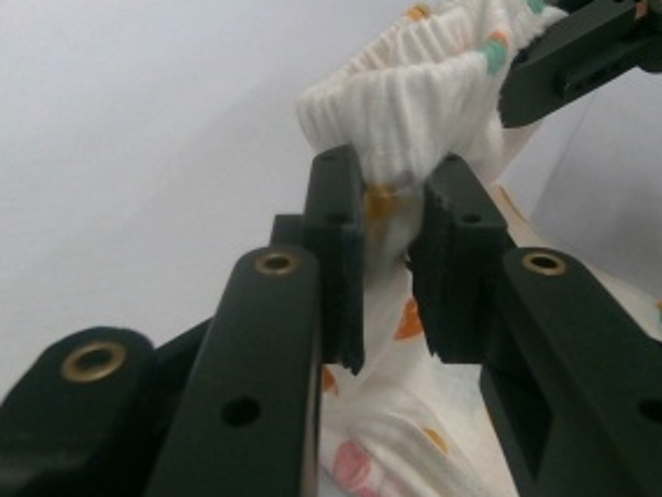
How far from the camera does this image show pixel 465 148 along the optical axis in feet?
0.375

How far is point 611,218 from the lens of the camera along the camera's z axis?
0.246 meters

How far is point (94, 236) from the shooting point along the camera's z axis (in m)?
0.178

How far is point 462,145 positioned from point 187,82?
155 millimetres

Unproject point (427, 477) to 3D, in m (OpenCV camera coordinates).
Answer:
(0.031, 0.073, 0.162)

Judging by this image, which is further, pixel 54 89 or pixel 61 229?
pixel 54 89

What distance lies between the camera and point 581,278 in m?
0.071

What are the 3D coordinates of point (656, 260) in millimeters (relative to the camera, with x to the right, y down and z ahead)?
(157, 6, 238)

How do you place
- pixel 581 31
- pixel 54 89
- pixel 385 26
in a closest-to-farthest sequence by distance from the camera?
pixel 581 31 → pixel 54 89 → pixel 385 26

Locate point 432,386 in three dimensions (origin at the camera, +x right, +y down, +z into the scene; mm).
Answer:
(36, 48, 178)

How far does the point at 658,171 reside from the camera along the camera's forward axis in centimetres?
27.4

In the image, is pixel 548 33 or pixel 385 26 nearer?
pixel 548 33

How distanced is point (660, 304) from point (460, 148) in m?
0.169

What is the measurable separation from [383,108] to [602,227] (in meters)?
0.188

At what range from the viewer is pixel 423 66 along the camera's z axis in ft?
0.319

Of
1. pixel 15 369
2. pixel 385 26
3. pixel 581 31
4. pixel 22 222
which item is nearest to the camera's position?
pixel 581 31

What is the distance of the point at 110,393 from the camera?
0.057m

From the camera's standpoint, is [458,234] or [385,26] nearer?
[458,234]

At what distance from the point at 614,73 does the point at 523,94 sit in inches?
0.97

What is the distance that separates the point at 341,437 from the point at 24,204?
13.4 cm

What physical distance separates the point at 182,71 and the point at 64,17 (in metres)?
0.059

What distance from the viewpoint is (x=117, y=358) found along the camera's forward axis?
6.2 centimetres

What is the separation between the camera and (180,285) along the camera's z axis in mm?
177
